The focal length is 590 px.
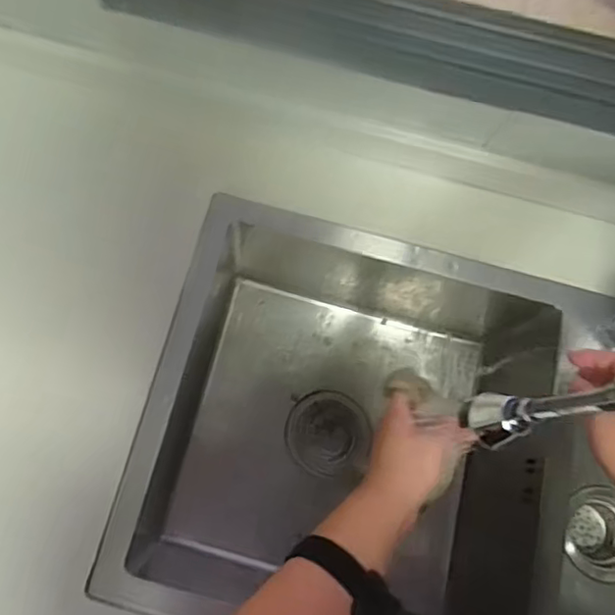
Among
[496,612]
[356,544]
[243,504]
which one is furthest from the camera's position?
[243,504]

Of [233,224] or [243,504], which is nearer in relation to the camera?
[233,224]

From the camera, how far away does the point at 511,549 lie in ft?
2.06

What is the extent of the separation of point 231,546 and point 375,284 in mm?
385

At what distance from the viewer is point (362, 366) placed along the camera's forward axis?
0.82 meters

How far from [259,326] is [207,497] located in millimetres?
228

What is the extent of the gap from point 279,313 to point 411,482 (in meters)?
0.37

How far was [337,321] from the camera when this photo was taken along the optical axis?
822 mm

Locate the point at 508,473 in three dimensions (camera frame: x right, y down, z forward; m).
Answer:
(0.209, 0.174, 0.663)

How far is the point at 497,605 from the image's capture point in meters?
0.62

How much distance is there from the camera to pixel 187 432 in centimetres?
74.6

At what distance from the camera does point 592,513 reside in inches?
33.41

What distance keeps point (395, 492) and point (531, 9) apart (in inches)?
18.31

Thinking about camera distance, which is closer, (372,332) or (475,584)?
(475,584)

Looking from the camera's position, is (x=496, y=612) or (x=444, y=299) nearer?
(x=496, y=612)

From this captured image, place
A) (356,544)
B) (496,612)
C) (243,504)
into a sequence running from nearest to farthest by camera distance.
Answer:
(356,544), (496,612), (243,504)

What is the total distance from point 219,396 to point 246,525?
164mm

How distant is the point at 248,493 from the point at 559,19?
0.64 m

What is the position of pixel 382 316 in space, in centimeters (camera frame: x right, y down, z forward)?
(9.9, 1.1, 83.6)

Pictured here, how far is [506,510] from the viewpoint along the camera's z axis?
0.65 m

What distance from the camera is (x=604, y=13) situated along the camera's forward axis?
1.915ft

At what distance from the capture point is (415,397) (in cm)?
55.1

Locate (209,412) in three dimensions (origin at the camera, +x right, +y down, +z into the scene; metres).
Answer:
(-0.132, 0.137, 0.782)
